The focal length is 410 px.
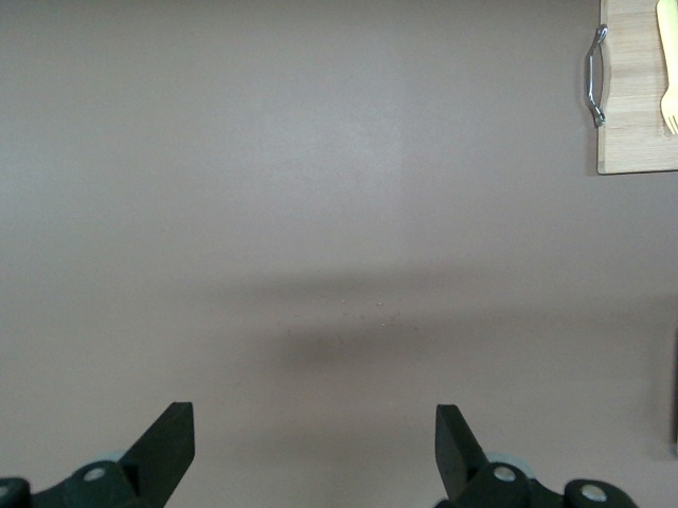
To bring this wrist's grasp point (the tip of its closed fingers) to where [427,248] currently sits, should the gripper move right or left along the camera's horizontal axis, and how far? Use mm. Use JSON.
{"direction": "right", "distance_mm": 123}

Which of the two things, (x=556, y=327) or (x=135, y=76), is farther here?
(x=556, y=327)

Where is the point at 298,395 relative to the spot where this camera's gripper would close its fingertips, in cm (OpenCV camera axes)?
(-5.1, 13.0, 41.0)

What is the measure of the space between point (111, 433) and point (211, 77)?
20.23 inches

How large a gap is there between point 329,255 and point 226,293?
150mm

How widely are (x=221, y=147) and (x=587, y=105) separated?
18.41 inches

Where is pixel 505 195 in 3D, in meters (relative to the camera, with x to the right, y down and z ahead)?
(0.213, -0.082, 0.532)

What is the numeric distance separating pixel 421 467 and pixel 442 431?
507 millimetres

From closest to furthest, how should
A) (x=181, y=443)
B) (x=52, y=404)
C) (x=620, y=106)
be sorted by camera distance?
(x=181, y=443)
(x=620, y=106)
(x=52, y=404)

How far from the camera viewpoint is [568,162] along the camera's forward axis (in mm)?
525

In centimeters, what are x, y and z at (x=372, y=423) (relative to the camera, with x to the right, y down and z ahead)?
(4.3, 23.4, 57.9)

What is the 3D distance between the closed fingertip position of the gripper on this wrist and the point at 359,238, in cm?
38.9

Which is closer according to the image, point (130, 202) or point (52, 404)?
point (130, 202)

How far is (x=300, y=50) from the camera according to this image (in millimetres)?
509

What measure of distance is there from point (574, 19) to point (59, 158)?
676 mm

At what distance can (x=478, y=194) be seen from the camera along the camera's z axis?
1.746 feet

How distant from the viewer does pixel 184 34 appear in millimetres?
508

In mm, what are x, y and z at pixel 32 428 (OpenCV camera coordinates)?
(-446, 244, 587)

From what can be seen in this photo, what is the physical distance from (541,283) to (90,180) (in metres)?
0.614

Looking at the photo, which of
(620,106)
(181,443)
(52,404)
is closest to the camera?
(181,443)

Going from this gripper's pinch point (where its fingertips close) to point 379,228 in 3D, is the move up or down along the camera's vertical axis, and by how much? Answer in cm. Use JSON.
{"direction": "up", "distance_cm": 10.2}

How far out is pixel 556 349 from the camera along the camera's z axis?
56.1 centimetres

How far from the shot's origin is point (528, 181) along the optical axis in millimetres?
529

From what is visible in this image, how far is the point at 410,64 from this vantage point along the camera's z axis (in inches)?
20.08

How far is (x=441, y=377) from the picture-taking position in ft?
1.865

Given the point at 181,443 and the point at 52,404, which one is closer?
the point at 181,443

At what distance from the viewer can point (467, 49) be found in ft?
1.664
